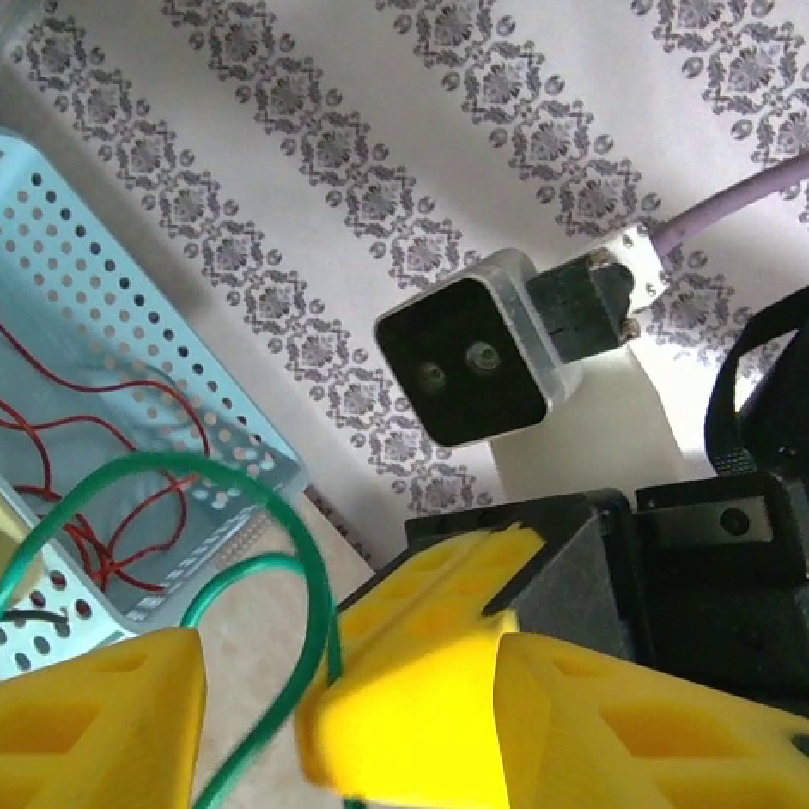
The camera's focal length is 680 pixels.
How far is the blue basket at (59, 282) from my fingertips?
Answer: Approx. 425 mm.
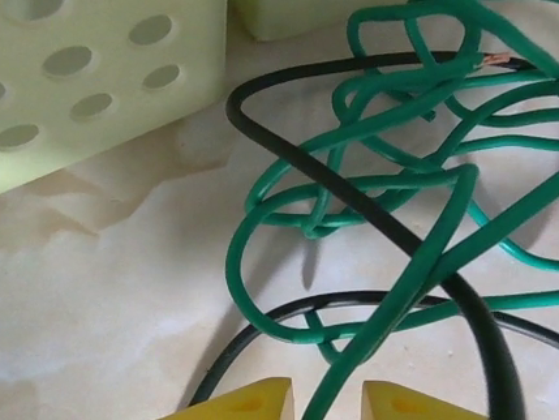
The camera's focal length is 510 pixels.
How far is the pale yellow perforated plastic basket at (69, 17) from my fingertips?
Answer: Approx. 77 mm.
